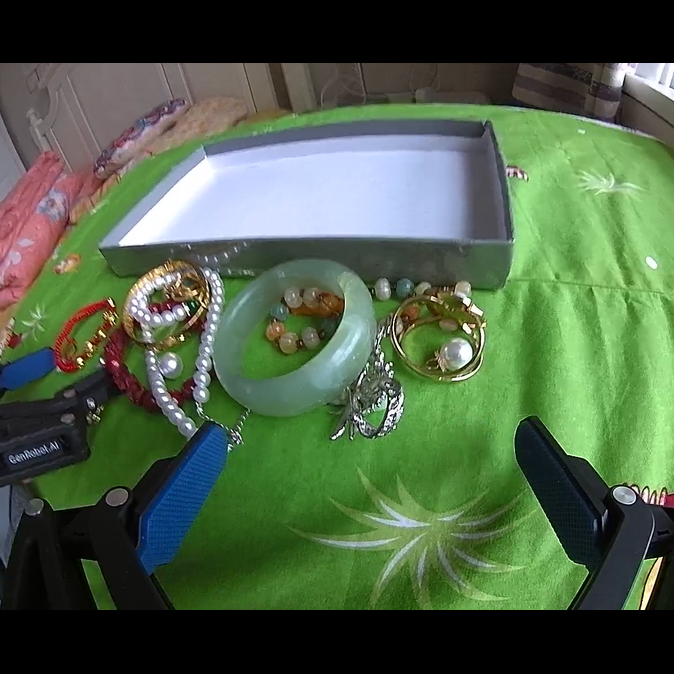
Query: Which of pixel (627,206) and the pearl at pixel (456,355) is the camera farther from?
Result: pixel (627,206)
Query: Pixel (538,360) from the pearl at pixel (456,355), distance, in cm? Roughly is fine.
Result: ~4 centimeters
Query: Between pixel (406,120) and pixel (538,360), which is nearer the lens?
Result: pixel (538,360)
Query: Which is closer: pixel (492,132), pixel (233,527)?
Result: pixel (233,527)
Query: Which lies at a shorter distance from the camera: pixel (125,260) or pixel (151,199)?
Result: pixel (125,260)
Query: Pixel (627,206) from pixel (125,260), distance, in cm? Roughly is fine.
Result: ~39 centimeters
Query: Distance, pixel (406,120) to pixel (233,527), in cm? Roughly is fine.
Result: ~31 centimeters
